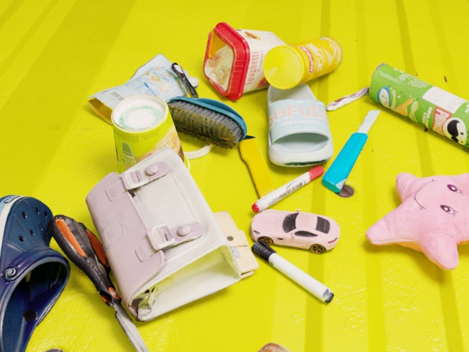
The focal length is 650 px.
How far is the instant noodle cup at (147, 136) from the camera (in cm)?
94.3
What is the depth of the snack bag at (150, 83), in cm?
113.6
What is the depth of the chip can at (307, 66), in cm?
113.1
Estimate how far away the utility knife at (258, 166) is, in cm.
100.3
